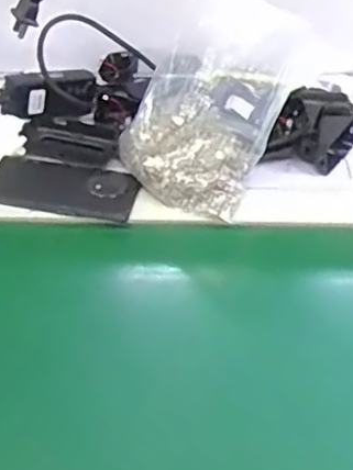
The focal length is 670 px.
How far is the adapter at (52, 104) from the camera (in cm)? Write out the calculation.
Endpoints: (1, 94), (97, 90)
True size ≈ 11.5 cm
Apparent size = √((97 − 1)² + (94 − 90)²) = 96 px
Distance = focal length × true size / apparent size = 670 × 11.5 / 96 = 80.3 cm
